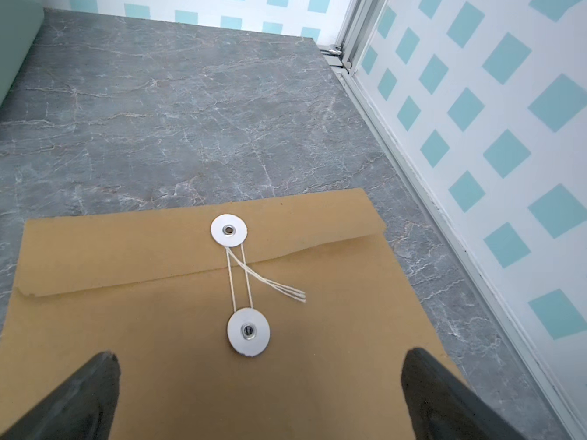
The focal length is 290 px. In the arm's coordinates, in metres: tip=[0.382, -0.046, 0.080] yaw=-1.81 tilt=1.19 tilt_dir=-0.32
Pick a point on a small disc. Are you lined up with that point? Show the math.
Small disc: pixel (249, 333)
Going straight down, the gripper lands at: (235, 414)
Offset right in the image ≈ 0.005 m
Offset up in the image ≈ 0.037 m
Image right, in the arm's axes = (cos(yaw), sin(yaw)) = (cos(-1.81), sin(-1.81)) = (-0.237, -0.972)
Image up, in the arm's axes = (-sin(yaw), cos(yaw)) = (0.972, -0.237)
Move = offset right × image right + offset up × image up = 0.005 × (-0.237, -0.972) + 0.037 × (0.972, -0.237) = (0.035, -0.014) m
New position = tip + move = (0.382, -0.046) + (0.035, -0.014) = (0.417, -0.060) m
Distance to move = √(0.035² + (-0.014)²) = 0.038 m
Lined up (within 0.02 m)? 0.038 ≥ 0.02, so no
